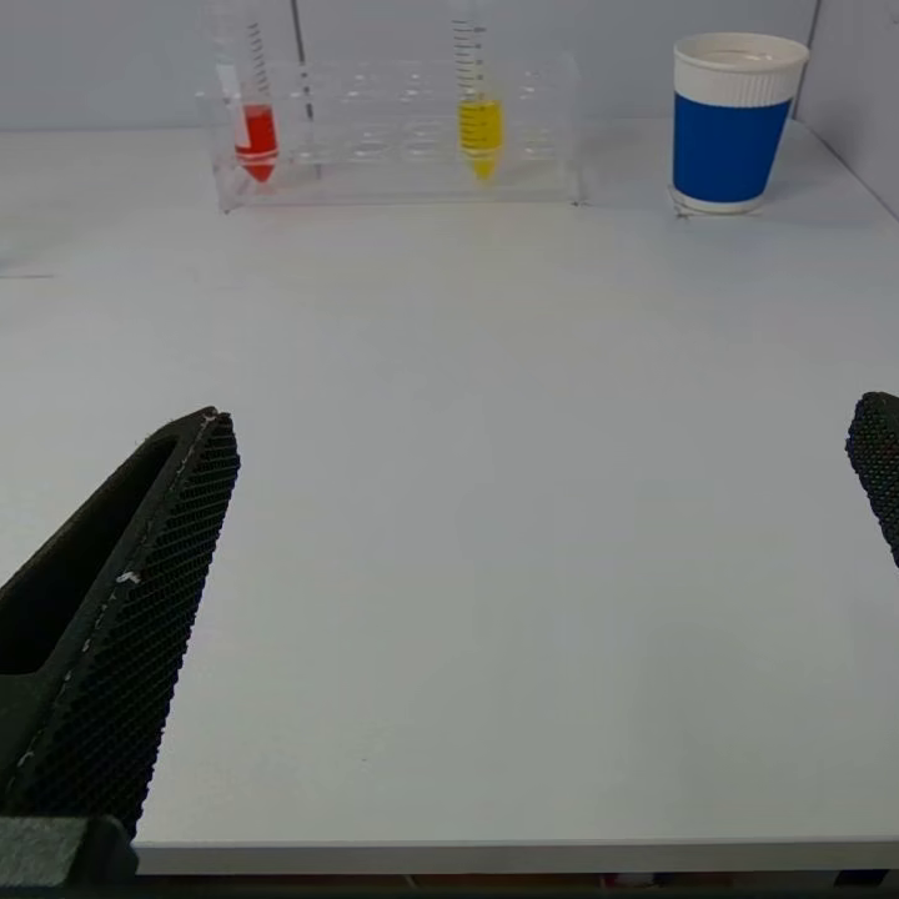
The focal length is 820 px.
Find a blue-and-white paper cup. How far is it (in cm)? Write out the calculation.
Location: (738, 70)
Edge pixels: (675, 121), (784, 125)
Span in pixels = sqrt((784 - 675)^2 + (125 - 121)^2) = 109 px
True span: about 6.3 cm
Distance from the camera = focal length * true span / span in pixels = 820 * 6.3 / 109 = 47.4 cm
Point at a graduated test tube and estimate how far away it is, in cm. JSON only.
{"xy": [477, 98], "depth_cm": 50.7}
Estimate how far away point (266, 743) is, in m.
0.235
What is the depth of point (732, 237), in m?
0.488
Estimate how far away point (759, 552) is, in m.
0.290
